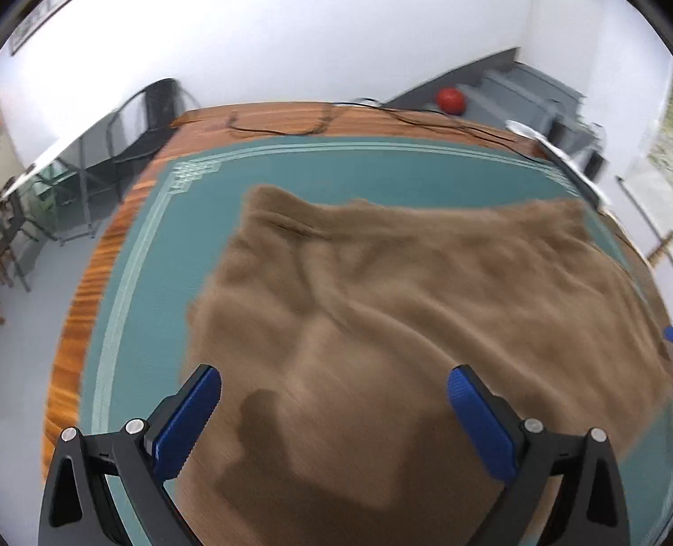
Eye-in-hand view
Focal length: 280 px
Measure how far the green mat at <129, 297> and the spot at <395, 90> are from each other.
73.7 inches.
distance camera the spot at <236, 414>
4.9 inches.
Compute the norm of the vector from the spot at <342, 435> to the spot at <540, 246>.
10.6 inches.
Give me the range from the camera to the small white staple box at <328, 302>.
Small white staple box not found.
